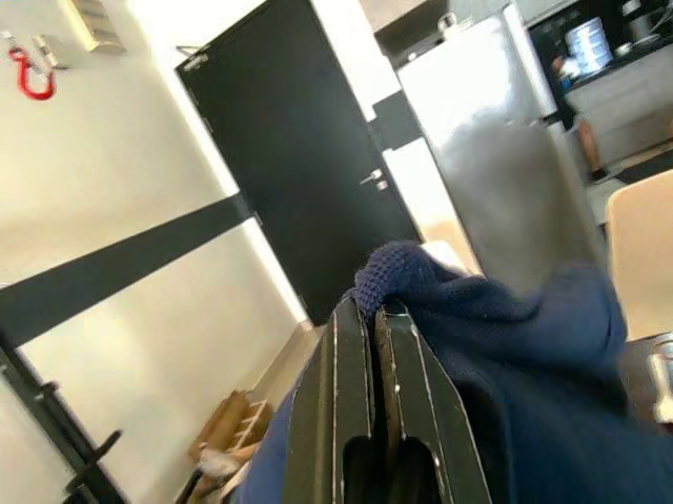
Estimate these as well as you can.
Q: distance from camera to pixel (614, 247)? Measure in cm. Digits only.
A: 78.7
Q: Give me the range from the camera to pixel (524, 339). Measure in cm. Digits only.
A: 11.0
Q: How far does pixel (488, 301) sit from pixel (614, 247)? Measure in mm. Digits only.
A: 825
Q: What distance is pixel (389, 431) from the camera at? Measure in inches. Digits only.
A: 2.7
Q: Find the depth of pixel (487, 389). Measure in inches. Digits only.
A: 3.8
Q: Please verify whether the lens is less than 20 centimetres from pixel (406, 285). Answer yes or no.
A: yes
